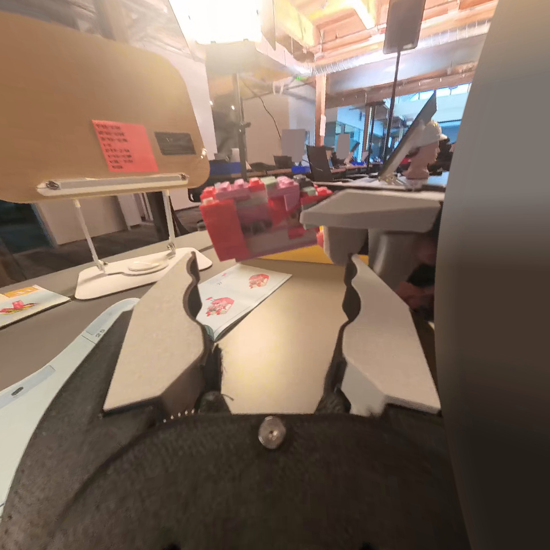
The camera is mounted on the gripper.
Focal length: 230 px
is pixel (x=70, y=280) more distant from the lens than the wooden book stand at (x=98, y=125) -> Yes.
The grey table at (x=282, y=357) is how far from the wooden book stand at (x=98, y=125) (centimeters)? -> The distance is about 45.0 cm.
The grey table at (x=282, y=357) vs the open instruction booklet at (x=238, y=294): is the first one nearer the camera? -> Yes.
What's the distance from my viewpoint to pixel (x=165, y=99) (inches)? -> Looks like 17.0 in.
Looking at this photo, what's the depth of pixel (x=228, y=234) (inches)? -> Looks like 4.6 in.
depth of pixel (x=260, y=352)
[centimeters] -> 24.6 cm from the camera.
